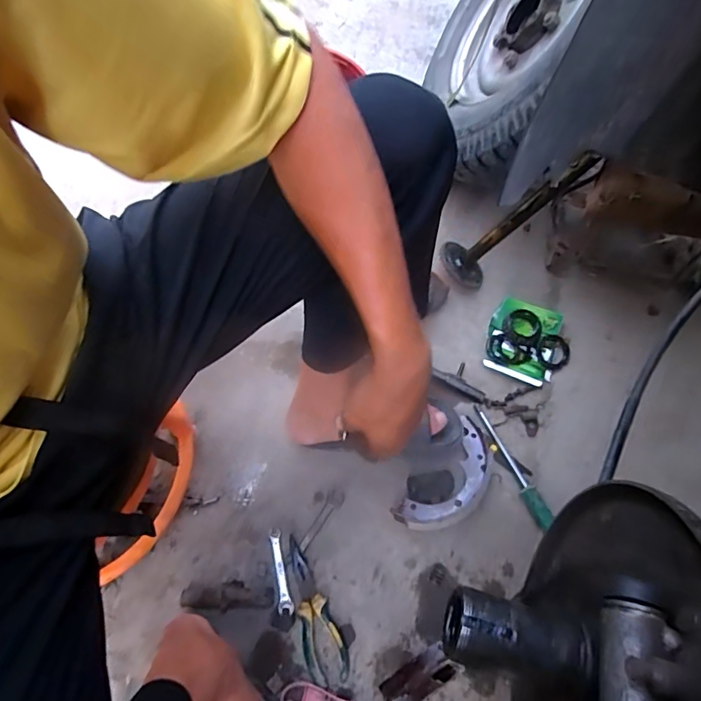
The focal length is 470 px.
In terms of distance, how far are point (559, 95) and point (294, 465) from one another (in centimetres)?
62.8

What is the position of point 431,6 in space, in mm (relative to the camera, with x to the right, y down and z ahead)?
(229, -976, 1346)

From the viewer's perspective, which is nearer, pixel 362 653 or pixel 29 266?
pixel 29 266

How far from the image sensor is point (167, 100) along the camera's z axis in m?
0.257

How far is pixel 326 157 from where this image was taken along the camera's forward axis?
321 millimetres

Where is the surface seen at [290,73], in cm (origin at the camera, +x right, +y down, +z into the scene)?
(-3.7, -17.0, 29.0)

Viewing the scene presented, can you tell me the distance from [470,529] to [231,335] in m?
0.474

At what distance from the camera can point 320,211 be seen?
1.126 feet

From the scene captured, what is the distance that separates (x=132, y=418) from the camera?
0.429 meters

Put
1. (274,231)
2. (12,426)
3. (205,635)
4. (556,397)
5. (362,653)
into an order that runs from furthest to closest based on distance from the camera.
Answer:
(556,397) > (362,653) > (205,635) > (274,231) > (12,426)

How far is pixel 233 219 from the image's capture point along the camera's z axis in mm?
468

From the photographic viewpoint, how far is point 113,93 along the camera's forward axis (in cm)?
24.3

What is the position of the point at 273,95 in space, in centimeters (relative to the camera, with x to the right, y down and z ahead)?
(-4.8, -15.8, 29.3)

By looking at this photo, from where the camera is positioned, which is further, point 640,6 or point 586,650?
point 586,650

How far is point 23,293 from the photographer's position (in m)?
0.294

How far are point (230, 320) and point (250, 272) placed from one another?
0.193 ft

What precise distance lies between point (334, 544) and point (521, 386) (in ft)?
1.343

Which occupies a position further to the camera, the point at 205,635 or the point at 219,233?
the point at 205,635

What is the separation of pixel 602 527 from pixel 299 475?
0.494 meters

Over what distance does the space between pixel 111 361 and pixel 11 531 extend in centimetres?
15.4

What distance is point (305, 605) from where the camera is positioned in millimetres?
663

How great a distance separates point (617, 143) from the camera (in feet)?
1.009

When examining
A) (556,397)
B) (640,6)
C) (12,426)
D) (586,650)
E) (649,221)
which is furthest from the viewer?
(556,397)
